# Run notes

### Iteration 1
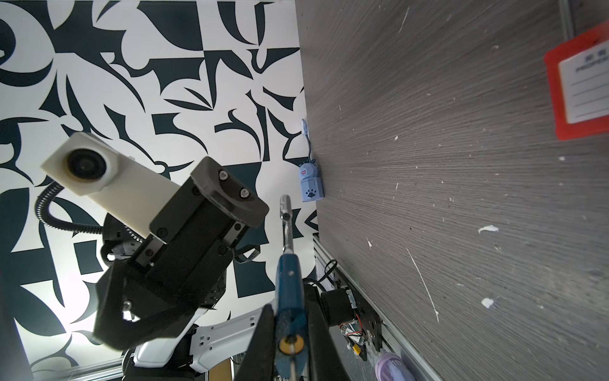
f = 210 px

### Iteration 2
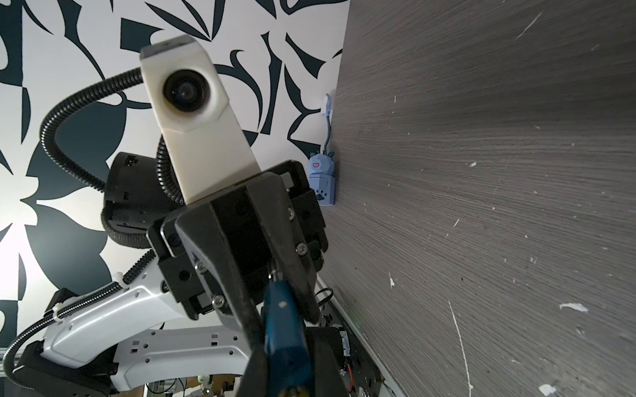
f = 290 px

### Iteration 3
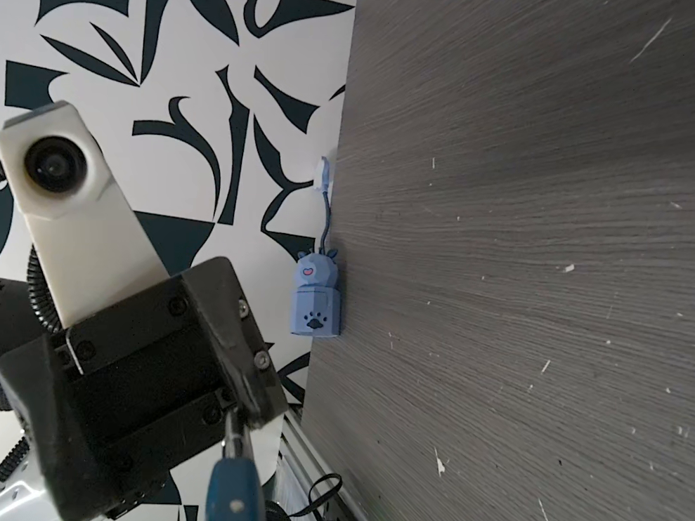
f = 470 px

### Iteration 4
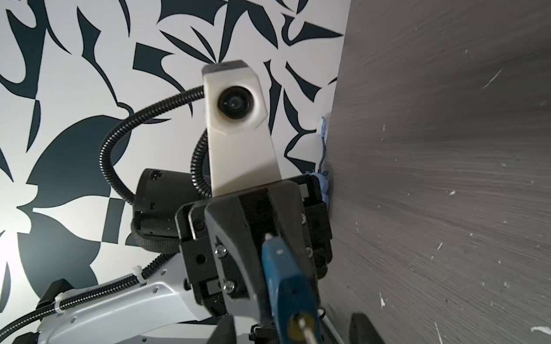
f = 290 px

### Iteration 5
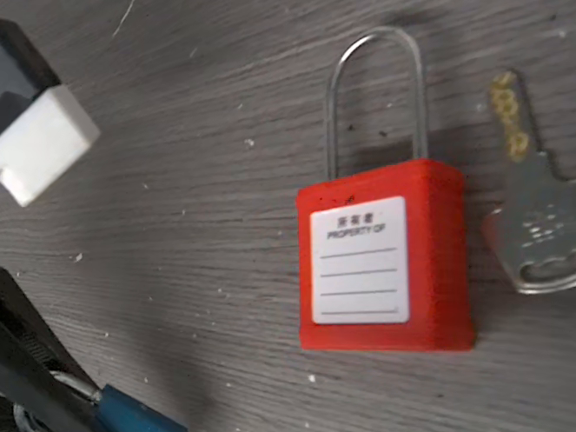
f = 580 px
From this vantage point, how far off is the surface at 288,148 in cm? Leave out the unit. 22.1
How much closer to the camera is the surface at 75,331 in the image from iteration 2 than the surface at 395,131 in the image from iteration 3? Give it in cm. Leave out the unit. 24.2
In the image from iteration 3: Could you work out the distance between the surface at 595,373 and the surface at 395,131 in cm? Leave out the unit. 31.8
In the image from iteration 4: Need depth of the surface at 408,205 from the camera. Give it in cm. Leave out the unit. 37.6
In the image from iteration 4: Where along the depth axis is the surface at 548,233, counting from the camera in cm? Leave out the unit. 21.4
